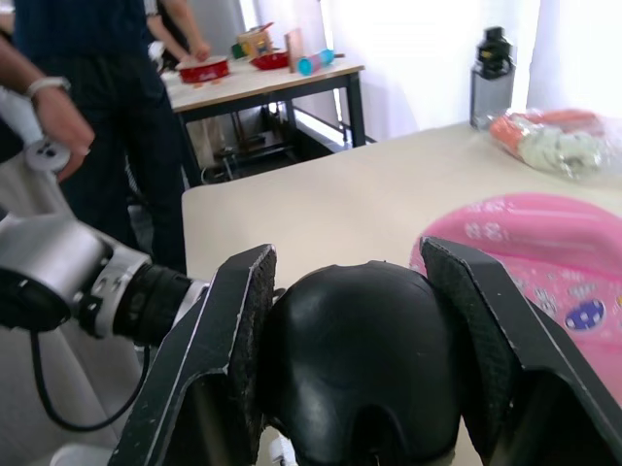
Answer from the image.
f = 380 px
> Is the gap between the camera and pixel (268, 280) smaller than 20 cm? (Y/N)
Y
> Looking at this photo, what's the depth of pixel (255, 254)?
8.4 cm
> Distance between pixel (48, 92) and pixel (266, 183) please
39.6 cm
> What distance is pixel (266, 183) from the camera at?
77.7 cm
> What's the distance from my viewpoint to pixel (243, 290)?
7.1 cm
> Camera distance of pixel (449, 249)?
8.2 cm
